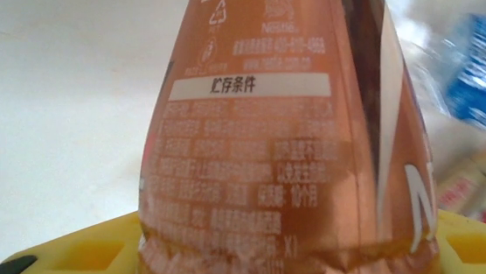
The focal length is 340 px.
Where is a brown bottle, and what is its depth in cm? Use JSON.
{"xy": [286, 186], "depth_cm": 5.4}
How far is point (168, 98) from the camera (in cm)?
6.8
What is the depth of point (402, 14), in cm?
20.7
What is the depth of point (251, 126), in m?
0.06
